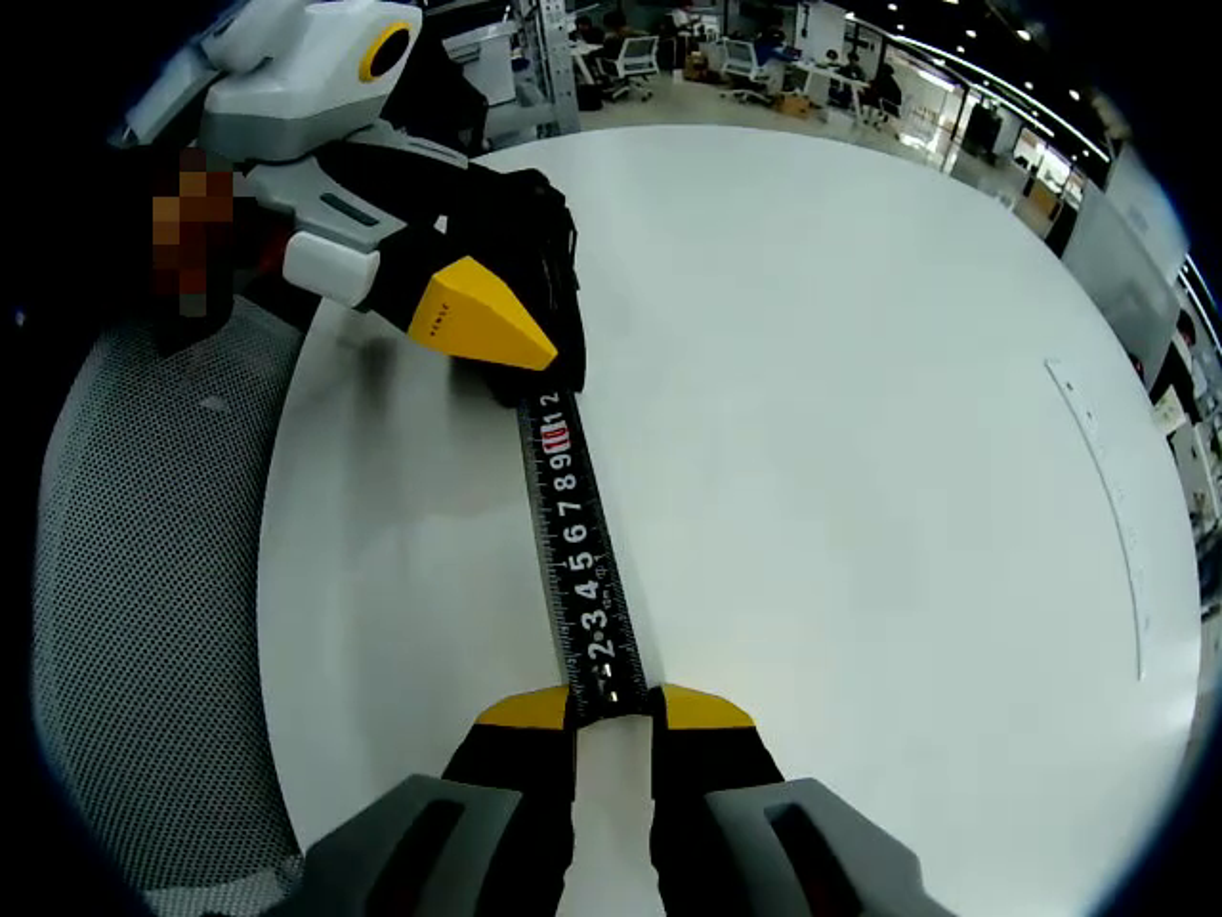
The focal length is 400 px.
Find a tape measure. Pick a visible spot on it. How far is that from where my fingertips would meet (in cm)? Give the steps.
Where the fingertips would meet: pixel (628, 671), depth ≈ 12.5 cm
Tape measure: pixel (592, 621), depth ≈ 11.9 cm
Ahead = object depth - fingertip depth = 11.9 - 12.5 = -0.6 cm
Right of the fingertips ≈ -1.1 cm
Down from the fingertips ≈ -2.1 cm
Total distance = √(ahead² + right² + down²) = √((-0.6)² + (-1.1)² + (-2.1)²) = 2.4 cm
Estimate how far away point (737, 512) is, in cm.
15.1
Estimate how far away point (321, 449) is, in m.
0.18
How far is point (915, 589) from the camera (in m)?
0.13
